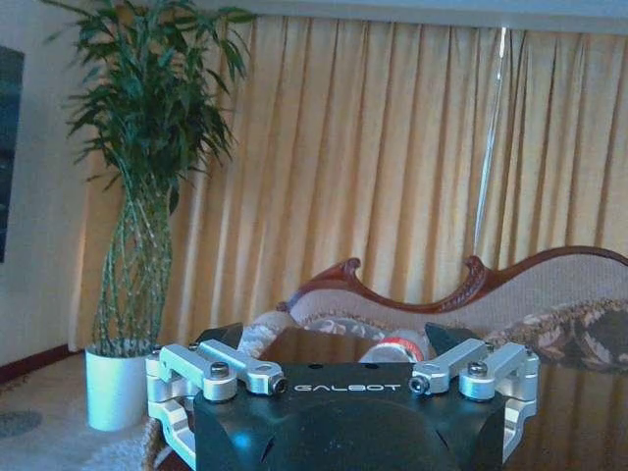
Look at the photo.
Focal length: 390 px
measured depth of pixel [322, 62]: 2.41 m
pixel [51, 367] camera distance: 2.31 m
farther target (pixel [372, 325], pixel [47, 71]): pixel [47, 71]
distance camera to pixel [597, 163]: 2.27 m
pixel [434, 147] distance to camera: 2.34 m
